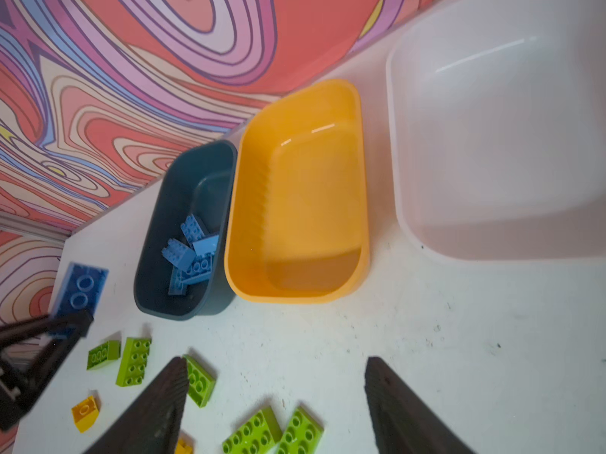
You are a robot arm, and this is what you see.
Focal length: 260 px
what depth is pixel x=527, y=50 at
I need it in centimetres.
In this image, the depth of pixel x=527, y=50 is roughly 28.5 cm.
what depth is pixel x=46, y=352 at
I need it in centimetres.
In this image, the depth of pixel x=46, y=352 is roughly 20.2 cm.
what depth is pixel x=260, y=291 at
I need it in centimetres.
In this image, the depth of pixel x=260, y=291 is roughly 28.9 cm.
what depth is pixel x=379, y=436 at
I need it in centimetres.
In this image, the depth of pixel x=379, y=436 is roughly 8.7 cm.
what depth is pixel x=363, y=149 at
I need it in centimetres.
In this image, the depth of pixel x=363, y=149 is roughly 25.7 cm.
